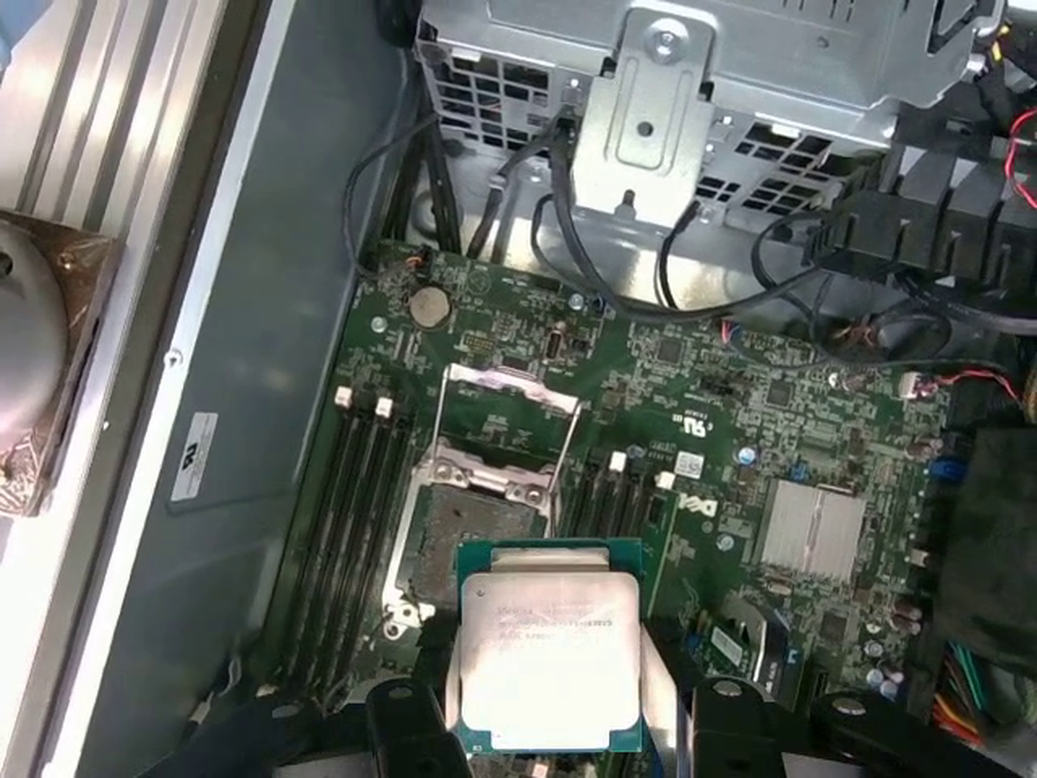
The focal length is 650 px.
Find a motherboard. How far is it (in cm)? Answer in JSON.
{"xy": [498, 409], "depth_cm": 32.3}
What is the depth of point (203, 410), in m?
0.212
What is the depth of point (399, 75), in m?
0.319
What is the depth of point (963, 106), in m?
0.243
